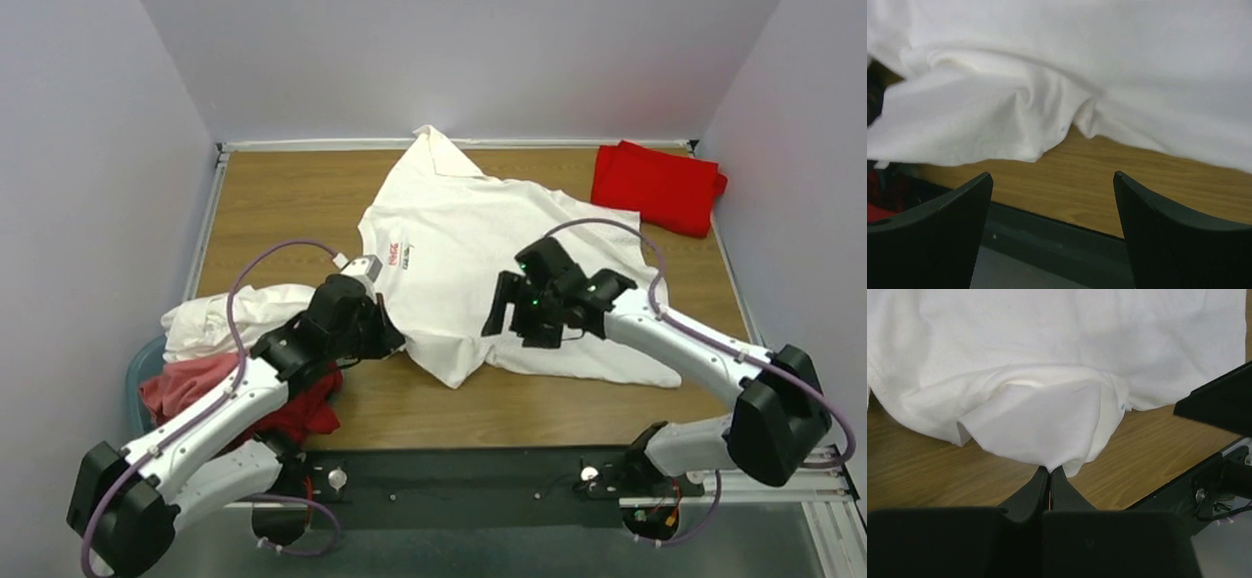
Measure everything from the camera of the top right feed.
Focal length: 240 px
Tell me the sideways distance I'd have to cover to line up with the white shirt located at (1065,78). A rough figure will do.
Right: 0.01 m.

